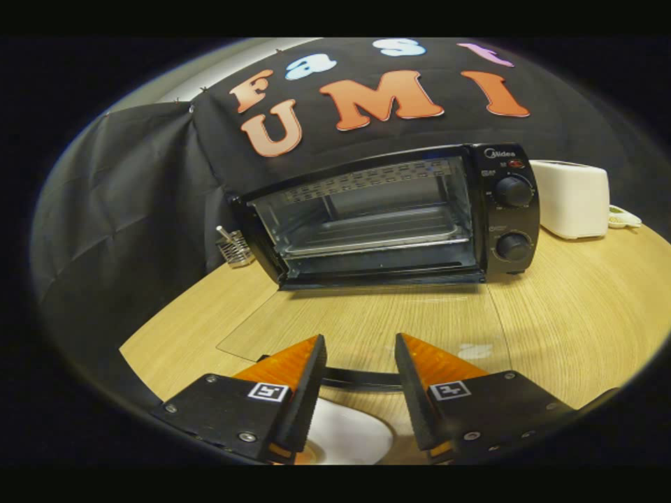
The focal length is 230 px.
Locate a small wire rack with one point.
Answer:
[235,247]

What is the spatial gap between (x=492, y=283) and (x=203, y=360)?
414 mm

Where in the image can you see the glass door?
(355, 321)

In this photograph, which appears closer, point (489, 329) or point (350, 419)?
point (350, 419)

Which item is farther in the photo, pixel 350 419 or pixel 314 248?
pixel 314 248

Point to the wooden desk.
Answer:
(578,314)

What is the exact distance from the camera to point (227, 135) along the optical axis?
0.82 meters

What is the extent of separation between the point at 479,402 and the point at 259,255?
31.0 cm

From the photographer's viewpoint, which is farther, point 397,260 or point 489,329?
point 397,260

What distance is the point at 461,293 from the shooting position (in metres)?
0.24

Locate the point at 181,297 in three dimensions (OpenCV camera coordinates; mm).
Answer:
(-425, 136, 509)

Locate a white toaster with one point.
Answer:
[572, 199]

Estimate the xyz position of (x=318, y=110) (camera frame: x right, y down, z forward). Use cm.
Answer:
(-7.8, -58.0, 66.8)

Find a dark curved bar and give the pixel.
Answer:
[362,380]

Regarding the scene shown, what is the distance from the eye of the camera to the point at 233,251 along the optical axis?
583mm

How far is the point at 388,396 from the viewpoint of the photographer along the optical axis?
0.482 ft

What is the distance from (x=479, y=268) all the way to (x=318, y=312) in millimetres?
212

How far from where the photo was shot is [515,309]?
0.18m

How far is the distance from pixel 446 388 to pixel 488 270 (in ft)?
0.65

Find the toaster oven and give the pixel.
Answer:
(390, 216)

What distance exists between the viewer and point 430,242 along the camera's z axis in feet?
0.81

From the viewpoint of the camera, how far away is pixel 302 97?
2.117 ft

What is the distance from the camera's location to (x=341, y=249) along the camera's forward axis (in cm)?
30.3
